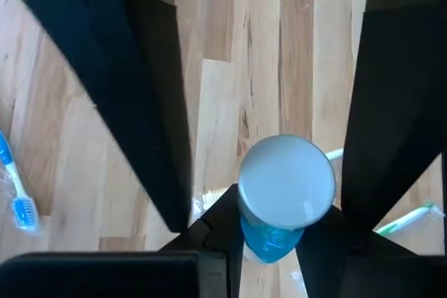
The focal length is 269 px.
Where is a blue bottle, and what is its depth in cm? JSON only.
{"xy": [283, 194], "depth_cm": 6.2}
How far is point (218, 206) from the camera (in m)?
0.081
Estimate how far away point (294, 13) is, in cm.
32.4
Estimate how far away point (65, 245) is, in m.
0.253
